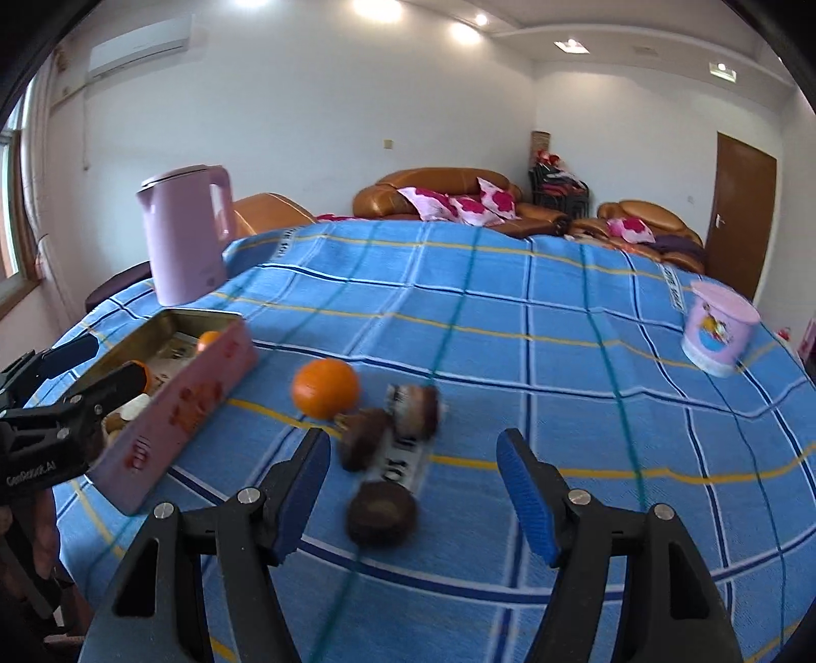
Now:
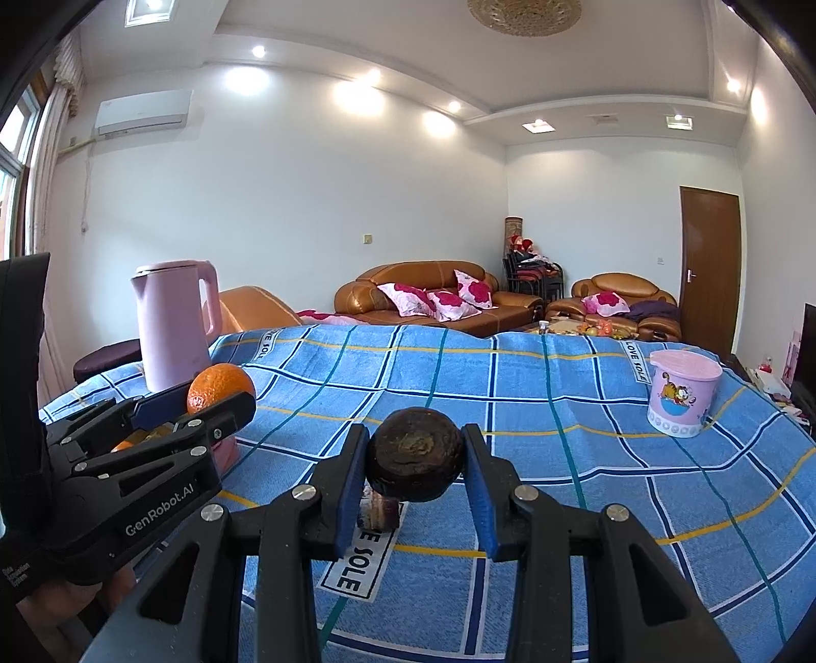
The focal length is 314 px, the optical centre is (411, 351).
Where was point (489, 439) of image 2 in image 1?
[529, 345]
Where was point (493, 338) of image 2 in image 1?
[529, 240]
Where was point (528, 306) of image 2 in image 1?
[552, 221]
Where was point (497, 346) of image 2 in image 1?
[534, 248]
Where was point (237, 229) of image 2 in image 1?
[250, 140]
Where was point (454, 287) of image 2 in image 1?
[477, 195]
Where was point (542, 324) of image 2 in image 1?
[568, 238]
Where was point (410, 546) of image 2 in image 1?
[450, 458]
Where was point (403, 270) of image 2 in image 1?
[425, 175]
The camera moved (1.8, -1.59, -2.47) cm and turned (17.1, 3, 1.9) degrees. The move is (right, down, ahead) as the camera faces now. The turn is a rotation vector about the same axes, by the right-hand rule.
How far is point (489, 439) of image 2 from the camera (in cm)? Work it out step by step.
Same point in image 1: (529, 345)
Lens distortion: small
With the camera's turn undone = (529, 345) rotated by (-17.1, -3, -1.9) degrees = (516, 436)
Disparity in x = 516 - 489 = 27 px
Pixels from centre = 516 - 411 = 105 px
Depth = (focal length * move right - pixels from centre * move ahead) / disparity = (314 * 1.8 - 105 * (-2.47)) / 27 = (565.2 - (-259.35)) / 27 = 824.55 / 27 = 30.5 cm
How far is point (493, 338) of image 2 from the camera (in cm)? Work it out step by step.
Same point in image 1: (529, 240)
Lens distortion: too large to triangulate
Depth ~ 45.4 cm
